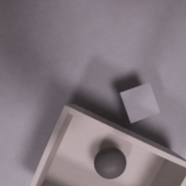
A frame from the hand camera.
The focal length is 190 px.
> Depth to the ball located at x=110, y=162, please. Measure in centimetres. Just the number.
21.2
> the depth at the spot at pixel x=126, y=93? Measure in centimetres. Just the number.
22.1
> How far does the cube located at x=138, y=103 lie from the point of view of this shot? Measure in centimetres. Just the number.
22.0
> Measure the straight-line distance from the cube located at x=138, y=103 to the ball located at x=110, y=162. Measure in centimetres. Just the number.
7.9
